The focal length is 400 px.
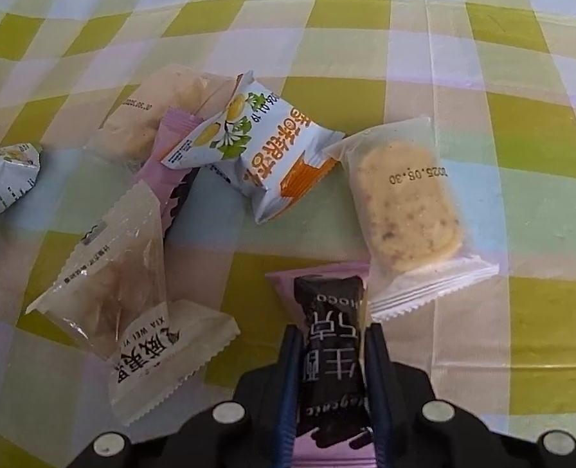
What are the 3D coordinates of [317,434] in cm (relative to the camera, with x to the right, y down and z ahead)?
(0.7, 5.3, 9.5)

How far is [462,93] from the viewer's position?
0.192 m

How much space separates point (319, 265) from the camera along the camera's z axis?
15.6 cm

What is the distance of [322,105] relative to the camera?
0.200 metres

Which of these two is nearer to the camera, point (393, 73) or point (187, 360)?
point (187, 360)

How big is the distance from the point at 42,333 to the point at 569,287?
0.238 meters

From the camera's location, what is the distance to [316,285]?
0.123 meters

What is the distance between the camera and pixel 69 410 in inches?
5.56

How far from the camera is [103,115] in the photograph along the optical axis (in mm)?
230

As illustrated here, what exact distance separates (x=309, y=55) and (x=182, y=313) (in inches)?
6.61

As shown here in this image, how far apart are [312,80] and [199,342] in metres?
0.153

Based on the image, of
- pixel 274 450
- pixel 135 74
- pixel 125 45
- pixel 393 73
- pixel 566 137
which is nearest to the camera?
pixel 274 450

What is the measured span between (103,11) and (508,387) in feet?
1.396

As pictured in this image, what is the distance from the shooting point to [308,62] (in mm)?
220

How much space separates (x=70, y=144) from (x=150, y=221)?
0.453ft

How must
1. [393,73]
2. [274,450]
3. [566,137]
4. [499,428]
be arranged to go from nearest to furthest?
1. [274,450]
2. [499,428]
3. [566,137]
4. [393,73]

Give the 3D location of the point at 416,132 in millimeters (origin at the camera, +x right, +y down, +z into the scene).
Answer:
(55, -45, 162)

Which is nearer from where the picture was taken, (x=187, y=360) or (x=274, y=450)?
(x=274, y=450)

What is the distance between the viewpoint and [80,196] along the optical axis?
0.197 m

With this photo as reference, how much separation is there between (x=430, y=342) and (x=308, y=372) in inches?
2.16

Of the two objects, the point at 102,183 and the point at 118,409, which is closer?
the point at 118,409

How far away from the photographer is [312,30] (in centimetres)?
23.9

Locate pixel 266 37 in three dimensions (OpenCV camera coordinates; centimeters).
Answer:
(-1.7, -13.1, 24.2)
